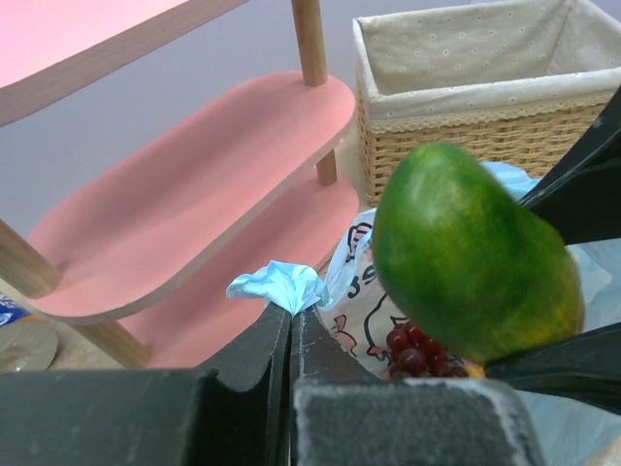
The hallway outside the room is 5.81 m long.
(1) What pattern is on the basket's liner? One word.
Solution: Dotted
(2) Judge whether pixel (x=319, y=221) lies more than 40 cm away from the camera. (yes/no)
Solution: Yes.
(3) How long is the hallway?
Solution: 5.81 m
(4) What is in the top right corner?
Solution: A lined wicker basket
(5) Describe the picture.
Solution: A robot's black grippers hold a green mango and the edge of a blue plastic bag with red grapes inside, near a pink shelf and a wicker basket.
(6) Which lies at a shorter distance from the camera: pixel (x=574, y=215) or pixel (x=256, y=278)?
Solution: pixel (x=256, y=278)
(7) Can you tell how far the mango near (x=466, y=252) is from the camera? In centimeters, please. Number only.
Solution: 11.4
